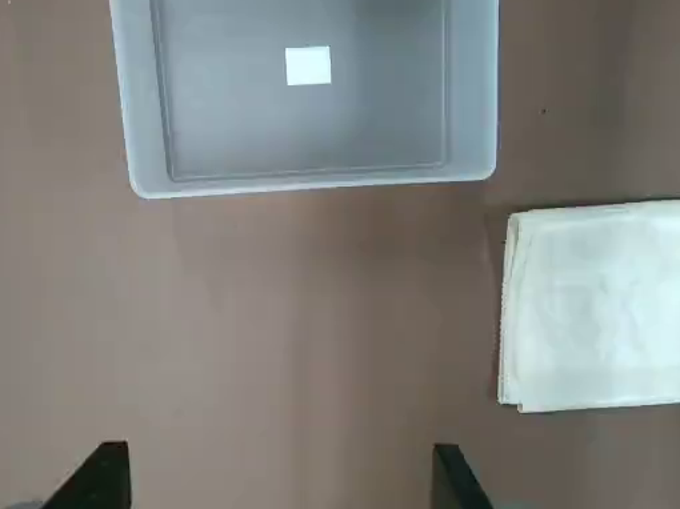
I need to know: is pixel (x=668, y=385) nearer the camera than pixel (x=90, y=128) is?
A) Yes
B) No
B
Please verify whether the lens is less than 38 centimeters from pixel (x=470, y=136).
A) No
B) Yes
A
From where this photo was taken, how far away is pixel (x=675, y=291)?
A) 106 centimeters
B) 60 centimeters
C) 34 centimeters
B
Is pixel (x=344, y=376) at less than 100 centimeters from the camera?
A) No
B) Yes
B
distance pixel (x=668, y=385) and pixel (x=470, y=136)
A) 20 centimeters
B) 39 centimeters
B
